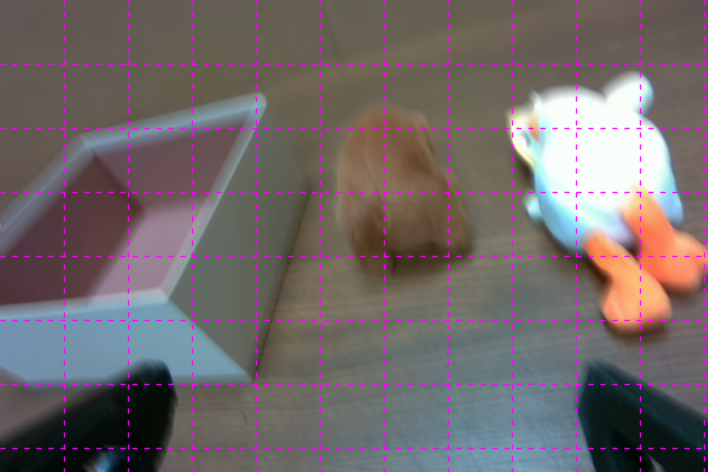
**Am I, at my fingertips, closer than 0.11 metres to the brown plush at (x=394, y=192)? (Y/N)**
N

